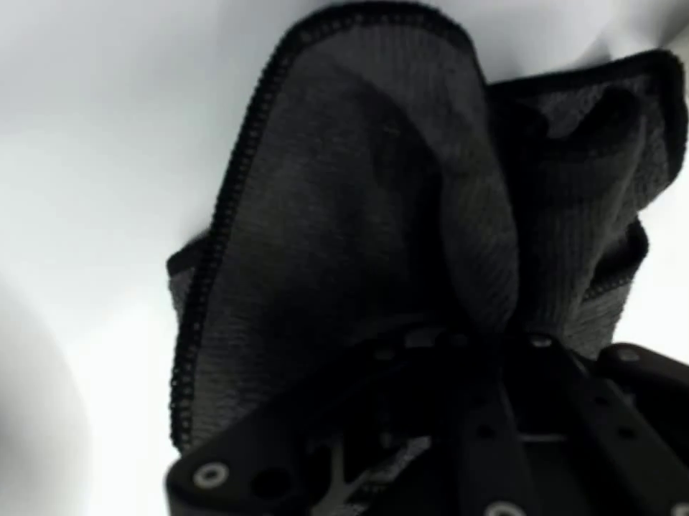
the surface at x=278, y=309 / the surface at x=576, y=181 distance:
8.2 centimetres
the surface at x=33, y=411 camera distance:
17.8 centimetres
3D distance between the surface at x=110, y=173 and the surface at x=610, y=173:
14.3 centimetres
camera depth of the surface at x=202, y=278:
14.1 centimetres
the surface at x=110, y=173 depth value:
16.7 centimetres
the surface at x=382, y=187 z-depth:
13.8 centimetres
distance camera to the surface at x=278, y=309:
14.2 centimetres
sensor-to-surface at x=576, y=181 distance:
12.5 centimetres
